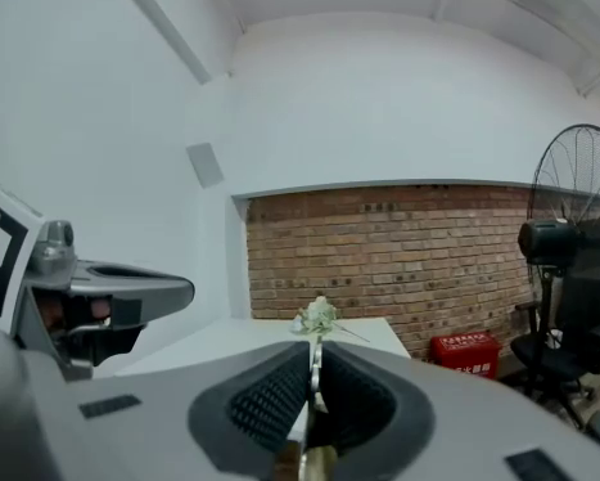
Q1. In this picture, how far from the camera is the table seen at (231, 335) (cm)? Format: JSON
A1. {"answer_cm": 71.7}

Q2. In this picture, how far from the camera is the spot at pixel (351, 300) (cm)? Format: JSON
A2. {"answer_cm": 103.0}

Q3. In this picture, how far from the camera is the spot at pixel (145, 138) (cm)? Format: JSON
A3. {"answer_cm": 65.1}

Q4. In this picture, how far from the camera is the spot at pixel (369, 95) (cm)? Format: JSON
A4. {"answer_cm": 97.9}

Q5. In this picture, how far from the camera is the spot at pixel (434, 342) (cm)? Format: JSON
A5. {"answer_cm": 85.7}

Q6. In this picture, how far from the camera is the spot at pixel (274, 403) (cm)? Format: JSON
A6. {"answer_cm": 6.8}

